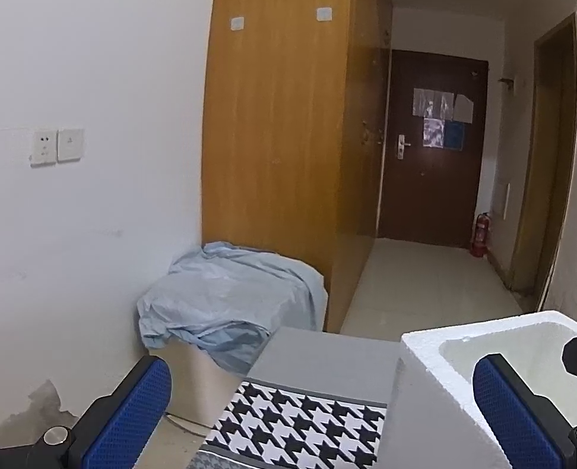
Give me the range from the camera to the bin at (x=193, y=387). (Unit: centimeters) Tell me briefly.
Answer: Maybe 115cm.
Give me the range from the camera to the box at (x=455, y=425). (Unit: centimeters) Tell me briefly.
Answer: Maybe 17cm.
Give me the range from the camera to the wardrobe at (x=289, y=87). (Unit: centimeters) Tell me briefly.
Answer: Maybe 134cm.
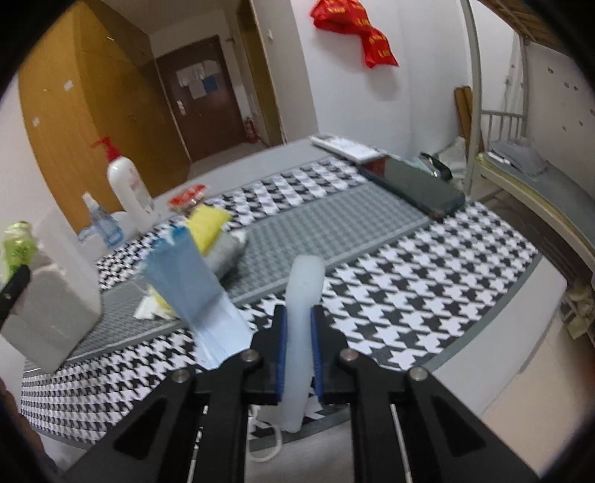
Give me the range from the camera to the remote at (x=341, y=145). (Unit: centimeters) Tell me briefly.
Answer: Maybe 40cm.
Give me the range from the camera to the soft white foam tube at (x=303, y=289). (Unit: centimeters) Tell me briefly.
Answer: Maybe 14cm.
Give me the range from the camera to the blue face mask at (x=189, y=282). (Unit: centimeters) Tell me briefly.
Answer: Maybe 16cm.
